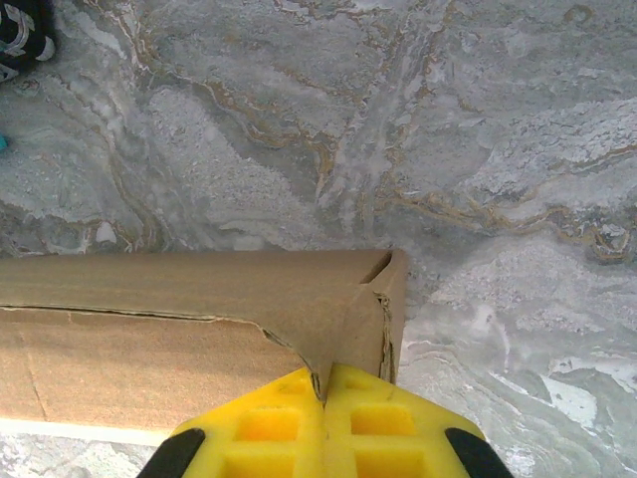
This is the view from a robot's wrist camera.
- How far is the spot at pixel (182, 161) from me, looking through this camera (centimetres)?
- around 30.9 centimetres
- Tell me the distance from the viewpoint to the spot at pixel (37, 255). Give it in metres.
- around 0.350 metres
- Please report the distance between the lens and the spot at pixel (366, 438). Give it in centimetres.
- around 6.2 centimetres
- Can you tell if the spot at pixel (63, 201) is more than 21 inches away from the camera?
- no
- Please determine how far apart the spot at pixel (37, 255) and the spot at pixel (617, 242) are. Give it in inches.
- around 17.7 inches
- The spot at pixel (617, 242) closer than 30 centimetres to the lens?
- yes
